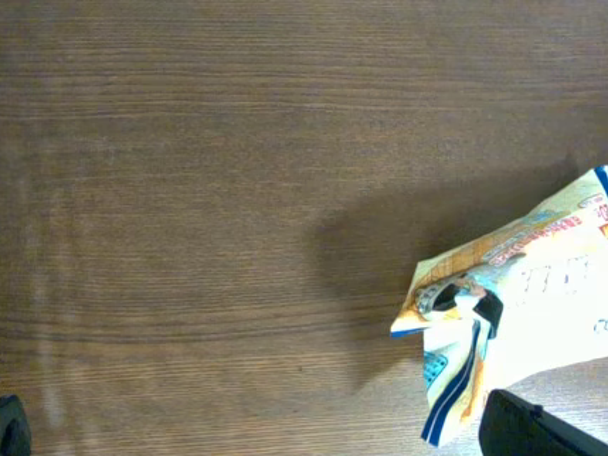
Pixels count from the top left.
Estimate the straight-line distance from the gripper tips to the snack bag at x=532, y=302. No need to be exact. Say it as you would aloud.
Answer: twenty-seven centimetres
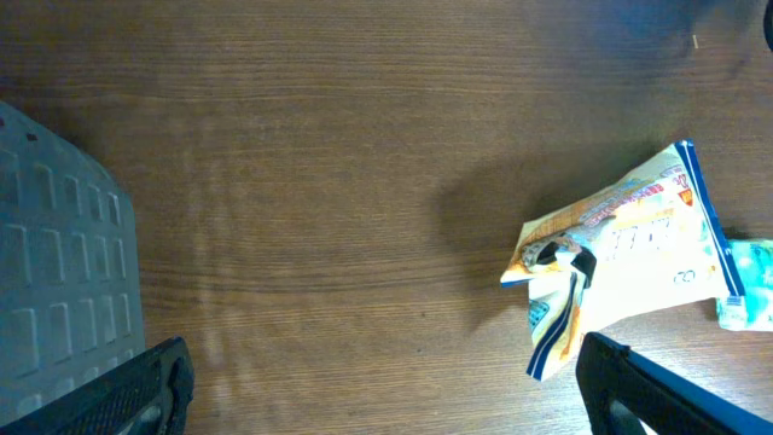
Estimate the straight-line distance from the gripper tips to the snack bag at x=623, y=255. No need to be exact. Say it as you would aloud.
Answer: twenty-seven centimetres
